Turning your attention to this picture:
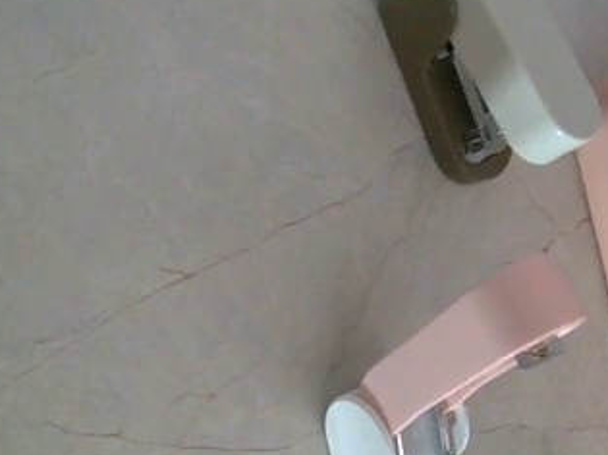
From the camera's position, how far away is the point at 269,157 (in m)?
0.195

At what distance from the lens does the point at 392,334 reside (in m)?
0.210

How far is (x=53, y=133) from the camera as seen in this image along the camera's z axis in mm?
166

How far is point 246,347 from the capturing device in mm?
185

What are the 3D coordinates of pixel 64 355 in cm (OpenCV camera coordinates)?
(-5.2, 2.8, 16.1)

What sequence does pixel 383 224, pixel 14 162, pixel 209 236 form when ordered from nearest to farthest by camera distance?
pixel 14 162, pixel 209 236, pixel 383 224

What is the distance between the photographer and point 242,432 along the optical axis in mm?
181

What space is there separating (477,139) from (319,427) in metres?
0.094

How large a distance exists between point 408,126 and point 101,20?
0.090m

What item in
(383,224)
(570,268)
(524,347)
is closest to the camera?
(524,347)

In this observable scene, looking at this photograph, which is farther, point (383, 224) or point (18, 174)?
point (383, 224)

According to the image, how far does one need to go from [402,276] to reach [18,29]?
0.381ft

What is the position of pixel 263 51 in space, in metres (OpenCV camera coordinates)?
(-0.010, -0.045, 0.198)

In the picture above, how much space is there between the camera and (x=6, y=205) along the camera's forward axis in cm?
15.9

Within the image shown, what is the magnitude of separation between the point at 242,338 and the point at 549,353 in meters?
0.073

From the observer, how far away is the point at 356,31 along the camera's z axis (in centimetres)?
21.5

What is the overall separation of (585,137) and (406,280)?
0.060 meters

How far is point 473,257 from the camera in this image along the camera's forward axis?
0.230 metres

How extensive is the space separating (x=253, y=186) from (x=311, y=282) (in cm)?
2.9

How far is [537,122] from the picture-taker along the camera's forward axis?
19.6 cm

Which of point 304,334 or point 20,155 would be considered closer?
point 20,155

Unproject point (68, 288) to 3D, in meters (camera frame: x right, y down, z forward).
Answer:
(-0.051, 0.013, 0.164)

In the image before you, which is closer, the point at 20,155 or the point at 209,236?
the point at 20,155
